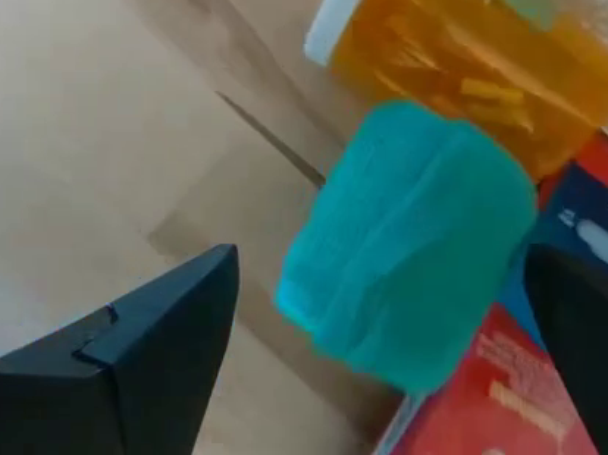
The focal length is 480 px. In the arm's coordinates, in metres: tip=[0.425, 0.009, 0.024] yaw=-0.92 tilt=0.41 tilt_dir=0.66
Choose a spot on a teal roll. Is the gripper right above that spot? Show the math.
Teal roll: pixel (407, 244)
Going straight down, the gripper lands at: (396, 270)
Offset right in the image ≈ 0.001 m
Offset up in the image ≈ 0.007 m
Image right, in the arm's axes = (cos(yaw), sin(yaw)) = (cos(-0.92), sin(-0.92)) = (0.606, -0.796)
Image up, in the arm's axes = (-sin(yaw), cos(yaw)) = (0.796, 0.606)
Move = offset right · image right + offset up · image up = 0.001 · (0.606, -0.796) + 0.007 · (0.796, 0.606) = (0.006, 0.003) m
New position = tip + move = (0.425, 0.009) + (0.006, 0.003) = (0.431, 0.012) m
Distance to move = √(0.006² + 0.003²) = 0.007 m
Lined up (within 0.02 m)? 0.007 < 0.02, so yes
